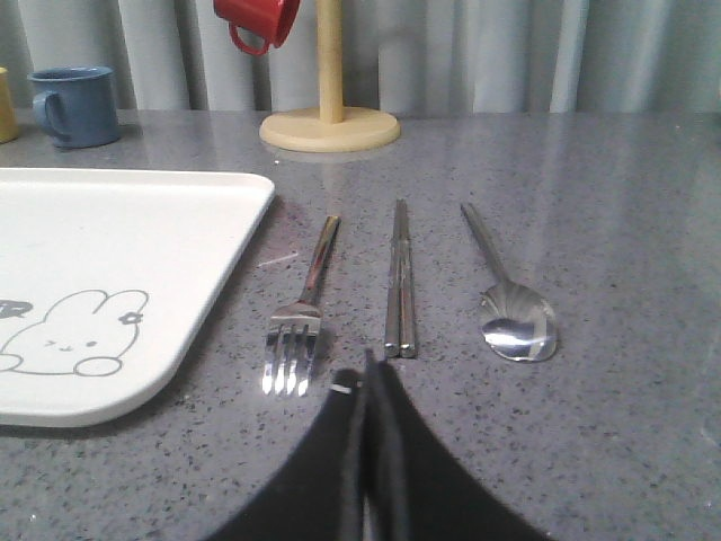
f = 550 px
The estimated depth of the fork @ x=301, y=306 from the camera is 275 mm.
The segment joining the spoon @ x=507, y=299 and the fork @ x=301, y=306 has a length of 108 mm.
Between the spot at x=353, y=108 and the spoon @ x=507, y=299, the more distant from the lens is the spot at x=353, y=108.
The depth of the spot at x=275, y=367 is 244 mm.
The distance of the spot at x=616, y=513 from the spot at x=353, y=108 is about 542 mm.
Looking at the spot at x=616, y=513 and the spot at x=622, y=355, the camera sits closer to the spot at x=616, y=513.
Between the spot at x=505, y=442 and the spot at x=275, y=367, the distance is 100 mm.
